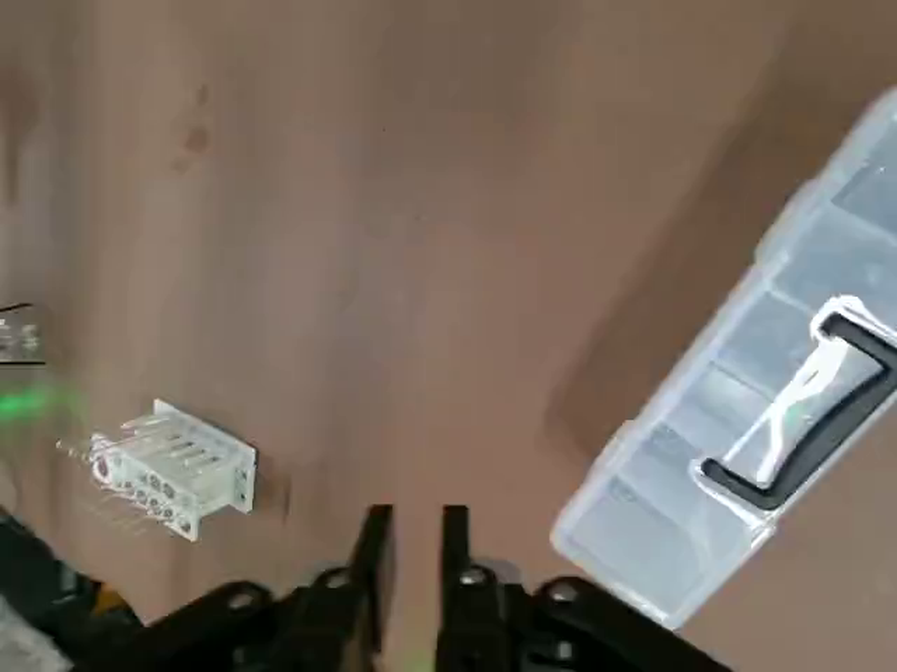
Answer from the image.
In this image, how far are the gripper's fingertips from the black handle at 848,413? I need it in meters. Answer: 0.299
